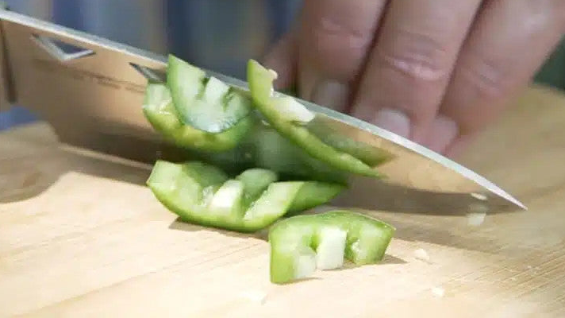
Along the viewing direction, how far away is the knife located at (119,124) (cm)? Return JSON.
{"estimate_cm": 46.2}
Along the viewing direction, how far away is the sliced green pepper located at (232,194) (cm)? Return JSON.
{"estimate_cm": 43.2}
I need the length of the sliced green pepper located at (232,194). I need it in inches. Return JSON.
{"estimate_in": 2.0}
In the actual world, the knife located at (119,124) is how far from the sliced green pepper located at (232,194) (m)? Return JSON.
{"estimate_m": 0.045}
